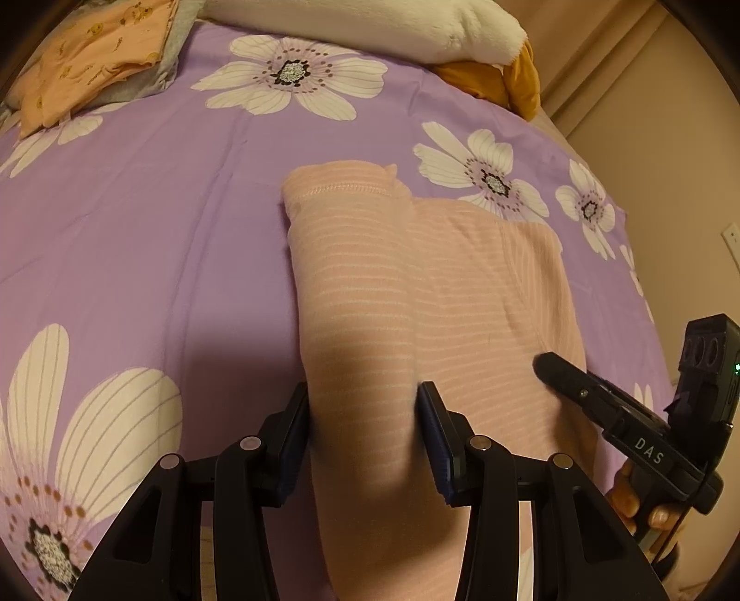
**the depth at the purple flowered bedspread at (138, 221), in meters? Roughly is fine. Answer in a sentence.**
The photo places the purple flowered bedspread at (138, 221) at a depth of 0.13 m.

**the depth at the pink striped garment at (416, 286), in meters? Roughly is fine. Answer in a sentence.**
The photo places the pink striped garment at (416, 286) at a depth of 0.14 m.

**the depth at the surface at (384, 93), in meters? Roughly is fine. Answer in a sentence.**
The photo places the surface at (384, 93) at a depth of 0.29 m.

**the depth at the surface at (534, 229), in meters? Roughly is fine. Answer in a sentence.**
The photo places the surface at (534, 229) at a depth of 0.19 m.

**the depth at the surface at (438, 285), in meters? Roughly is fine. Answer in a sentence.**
The photo places the surface at (438, 285) at a depth of 0.15 m.

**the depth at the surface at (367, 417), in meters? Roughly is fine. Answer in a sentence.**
The photo places the surface at (367, 417) at a depth of 0.10 m.

